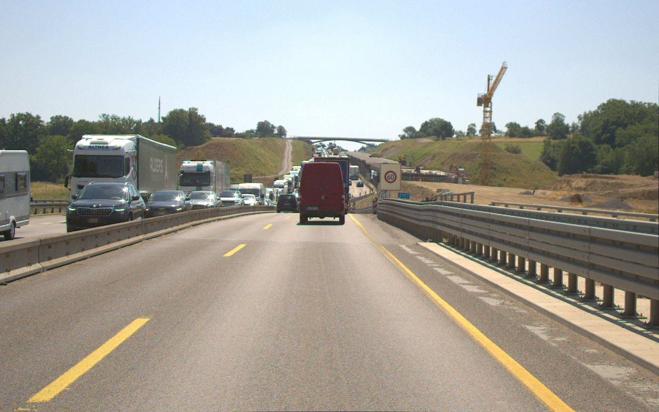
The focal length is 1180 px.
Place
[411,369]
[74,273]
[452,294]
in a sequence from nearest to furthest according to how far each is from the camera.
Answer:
[411,369] < [452,294] < [74,273]

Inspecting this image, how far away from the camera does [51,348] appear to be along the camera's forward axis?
11.0 metres

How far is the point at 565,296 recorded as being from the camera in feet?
53.2

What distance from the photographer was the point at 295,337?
12.1 meters

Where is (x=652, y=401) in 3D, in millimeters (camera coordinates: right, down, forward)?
(2406, 1463, 8691)

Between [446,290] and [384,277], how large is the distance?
103 inches

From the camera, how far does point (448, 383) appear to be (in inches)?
367

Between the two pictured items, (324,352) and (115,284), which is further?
(115,284)

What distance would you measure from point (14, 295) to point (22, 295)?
0.12 metres

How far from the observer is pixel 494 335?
12369mm

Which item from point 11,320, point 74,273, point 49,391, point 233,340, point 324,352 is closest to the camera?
point 49,391

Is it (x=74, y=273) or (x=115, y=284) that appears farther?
(x=74, y=273)

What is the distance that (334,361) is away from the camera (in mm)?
10423

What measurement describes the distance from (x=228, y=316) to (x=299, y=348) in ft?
9.43

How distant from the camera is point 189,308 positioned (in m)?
14.9

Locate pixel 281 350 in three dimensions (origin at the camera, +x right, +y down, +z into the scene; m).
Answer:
(-0.43, 1.39, 11.10)

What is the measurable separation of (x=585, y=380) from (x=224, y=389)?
115 inches

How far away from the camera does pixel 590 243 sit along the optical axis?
48.4ft

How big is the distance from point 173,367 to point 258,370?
752 millimetres

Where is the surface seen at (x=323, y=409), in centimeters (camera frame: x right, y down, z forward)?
(-3, 144, 824)

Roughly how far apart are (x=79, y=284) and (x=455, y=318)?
22.4 ft

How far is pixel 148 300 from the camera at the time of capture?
15715 millimetres
